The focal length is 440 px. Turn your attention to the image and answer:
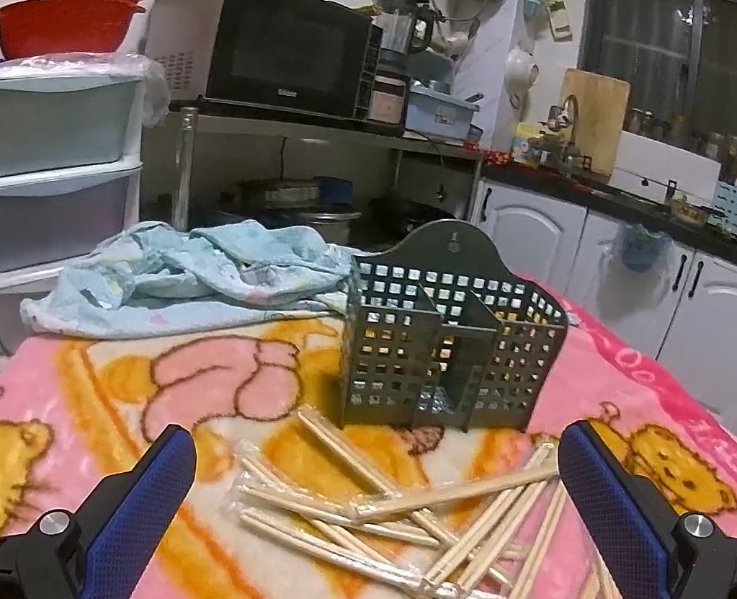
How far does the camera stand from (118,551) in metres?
0.07

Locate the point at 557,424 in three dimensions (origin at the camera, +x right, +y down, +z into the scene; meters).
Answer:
(0.183, 0.120, 0.393)

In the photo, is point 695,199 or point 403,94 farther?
point 695,199

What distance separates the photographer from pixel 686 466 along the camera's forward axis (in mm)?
343

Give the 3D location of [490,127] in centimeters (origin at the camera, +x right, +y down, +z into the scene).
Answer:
(53.0, -75.2, 179.5)

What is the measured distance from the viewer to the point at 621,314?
4.508 feet

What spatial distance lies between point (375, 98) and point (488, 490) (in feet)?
3.40

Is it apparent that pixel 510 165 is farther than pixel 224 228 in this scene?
Yes

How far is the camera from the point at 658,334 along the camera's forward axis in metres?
1.30

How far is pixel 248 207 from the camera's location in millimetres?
1096

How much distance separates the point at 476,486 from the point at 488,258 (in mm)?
199

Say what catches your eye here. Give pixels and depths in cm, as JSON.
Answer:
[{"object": "metal shelf", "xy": [299, 130], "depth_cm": 86.5}, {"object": "dark green lattice utensil basket", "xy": [444, 349], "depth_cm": 35.3}, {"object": "crumpled light-blue towel", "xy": [199, 277], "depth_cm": 49.1}]

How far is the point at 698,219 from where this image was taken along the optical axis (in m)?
1.39

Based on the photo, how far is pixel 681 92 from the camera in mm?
1566

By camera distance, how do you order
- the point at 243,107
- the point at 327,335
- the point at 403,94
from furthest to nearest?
the point at 403,94 > the point at 243,107 > the point at 327,335

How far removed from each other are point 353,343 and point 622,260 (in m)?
1.29

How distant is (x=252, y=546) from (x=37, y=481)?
155mm

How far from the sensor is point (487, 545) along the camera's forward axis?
0.24 m
